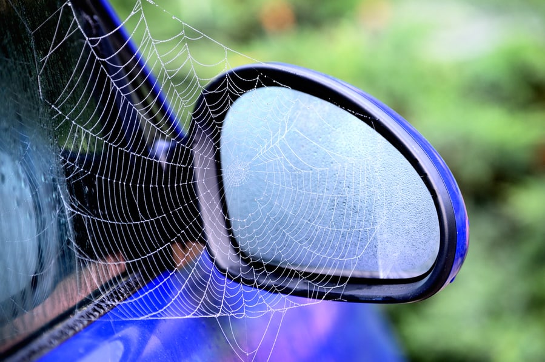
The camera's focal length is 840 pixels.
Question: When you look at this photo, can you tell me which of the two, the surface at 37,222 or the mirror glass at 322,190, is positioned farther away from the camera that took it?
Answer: The mirror glass at 322,190 is further.

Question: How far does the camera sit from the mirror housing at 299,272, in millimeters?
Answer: 601 mm.

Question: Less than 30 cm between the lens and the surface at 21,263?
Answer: No.

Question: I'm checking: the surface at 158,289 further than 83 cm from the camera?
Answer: No.

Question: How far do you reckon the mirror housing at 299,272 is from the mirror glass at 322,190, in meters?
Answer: It comes to 0.063 m.

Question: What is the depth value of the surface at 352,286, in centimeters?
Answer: Approximately 58.6 cm.

